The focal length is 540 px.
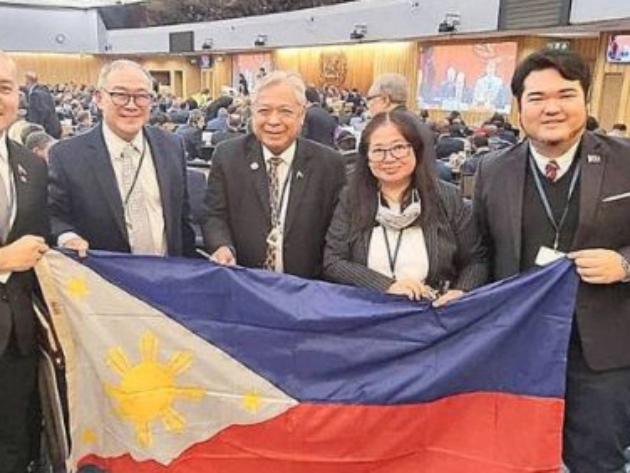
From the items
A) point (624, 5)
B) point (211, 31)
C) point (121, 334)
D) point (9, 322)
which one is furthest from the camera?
point (211, 31)

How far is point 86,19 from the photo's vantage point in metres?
26.3

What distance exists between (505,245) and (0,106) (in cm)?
173

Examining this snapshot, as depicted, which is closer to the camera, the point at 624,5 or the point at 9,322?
the point at 9,322

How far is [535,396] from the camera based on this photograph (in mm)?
1919

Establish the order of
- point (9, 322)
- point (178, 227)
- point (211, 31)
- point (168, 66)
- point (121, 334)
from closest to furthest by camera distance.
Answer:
1. point (9, 322)
2. point (121, 334)
3. point (178, 227)
4. point (211, 31)
5. point (168, 66)

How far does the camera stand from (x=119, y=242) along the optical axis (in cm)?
216

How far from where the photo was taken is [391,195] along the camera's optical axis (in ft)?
6.98

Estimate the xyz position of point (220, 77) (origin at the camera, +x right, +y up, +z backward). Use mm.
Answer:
(-4241, 7001, -23038)

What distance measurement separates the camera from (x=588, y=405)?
193 cm

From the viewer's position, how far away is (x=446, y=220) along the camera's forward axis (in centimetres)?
214

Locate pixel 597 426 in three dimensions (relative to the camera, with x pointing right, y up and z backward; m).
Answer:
(0.91, -0.61, -1.94)

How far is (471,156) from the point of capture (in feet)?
21.8

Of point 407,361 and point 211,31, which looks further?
point 211,31

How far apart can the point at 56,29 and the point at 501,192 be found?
29.7 metres

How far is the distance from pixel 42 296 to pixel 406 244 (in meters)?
1.33

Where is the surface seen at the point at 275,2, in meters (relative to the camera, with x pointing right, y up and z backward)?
(-1.42, 8.10, -18.10)

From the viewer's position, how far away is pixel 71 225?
2.15 meters

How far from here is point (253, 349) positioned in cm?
199

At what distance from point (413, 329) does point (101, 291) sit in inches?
43.5

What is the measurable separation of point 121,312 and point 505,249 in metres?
1.38

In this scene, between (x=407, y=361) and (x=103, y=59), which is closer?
(x=407, y=361)

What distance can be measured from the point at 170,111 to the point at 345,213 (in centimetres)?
980
